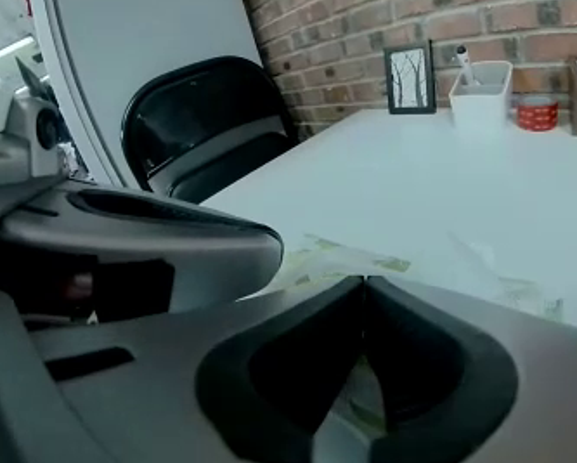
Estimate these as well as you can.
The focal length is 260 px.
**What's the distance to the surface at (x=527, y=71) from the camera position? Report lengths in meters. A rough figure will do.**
Approximately 0.26 meters.

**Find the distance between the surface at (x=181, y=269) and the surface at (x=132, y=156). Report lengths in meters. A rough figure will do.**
0.60 meters

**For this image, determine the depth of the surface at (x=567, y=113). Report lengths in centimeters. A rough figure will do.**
Approximately 23 centimeters.

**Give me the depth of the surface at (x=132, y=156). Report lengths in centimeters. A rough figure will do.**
I'd say 58 centimeters.

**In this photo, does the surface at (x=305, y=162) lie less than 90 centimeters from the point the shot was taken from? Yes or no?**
yes

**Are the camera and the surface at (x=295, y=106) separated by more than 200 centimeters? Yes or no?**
no

